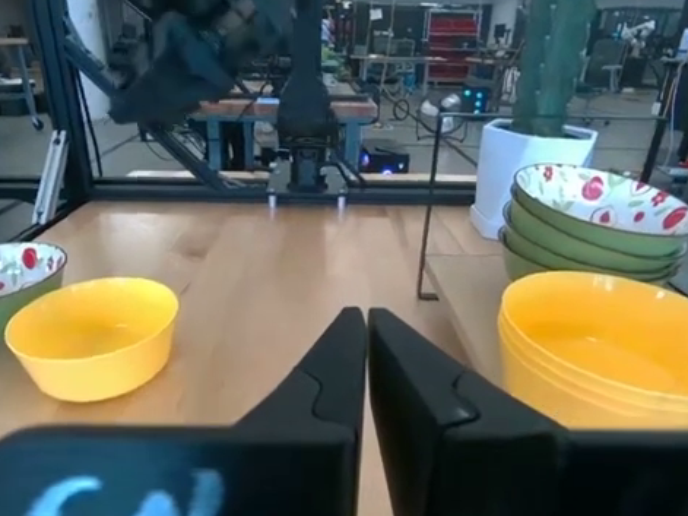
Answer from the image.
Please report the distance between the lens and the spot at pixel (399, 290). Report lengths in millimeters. 511 millimeters
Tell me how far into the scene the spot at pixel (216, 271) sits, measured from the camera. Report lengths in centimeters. 53.1 centimeters
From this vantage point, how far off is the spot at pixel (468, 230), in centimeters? 67.4 centimeters
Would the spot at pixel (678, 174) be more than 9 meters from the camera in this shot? no
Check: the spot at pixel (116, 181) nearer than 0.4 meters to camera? no
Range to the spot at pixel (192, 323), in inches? 17.0 inches
